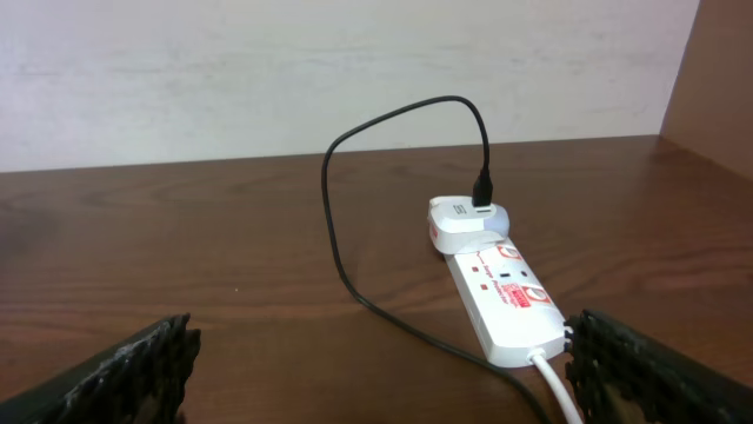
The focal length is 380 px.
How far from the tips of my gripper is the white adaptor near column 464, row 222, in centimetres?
26
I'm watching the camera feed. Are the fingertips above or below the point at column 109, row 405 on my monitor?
above
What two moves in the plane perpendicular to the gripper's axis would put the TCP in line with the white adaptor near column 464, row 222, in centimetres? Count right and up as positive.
8, -8
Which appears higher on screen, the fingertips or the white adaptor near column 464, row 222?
the white adaptor near column 464, row 222
